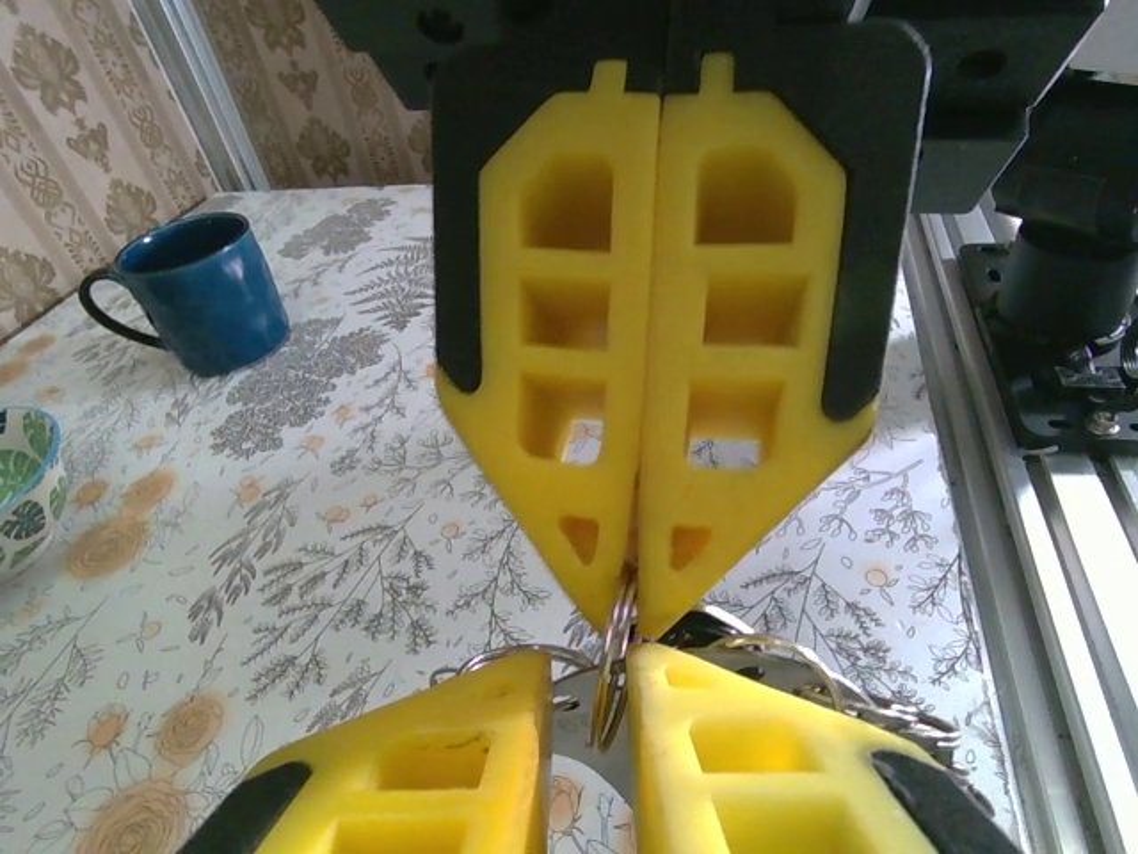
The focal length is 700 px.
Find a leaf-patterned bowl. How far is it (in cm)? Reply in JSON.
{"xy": [32, 515], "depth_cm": 34.6}
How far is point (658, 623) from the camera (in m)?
0.086
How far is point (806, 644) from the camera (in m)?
0.280
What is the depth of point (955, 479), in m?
0.340
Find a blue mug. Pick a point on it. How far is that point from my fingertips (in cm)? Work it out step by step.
Where the fingertips would meet: pixel (588, 681), depth ≈ 9.4 cm
Blue mug: pixel (200, 274), depth ≈ 43.7 cm
Ahead = object depth - fingertip depth = 43.7 - 9.4 = 34.3 cm
Right of the fingertips ≈ -24.0 cm
Down from the fingertips ≈ -13.2 cm
Distance = √(ahead² + right² + down²) = √(34.3² + (-24.0)² + (-13.2)²) = 43.9 cm
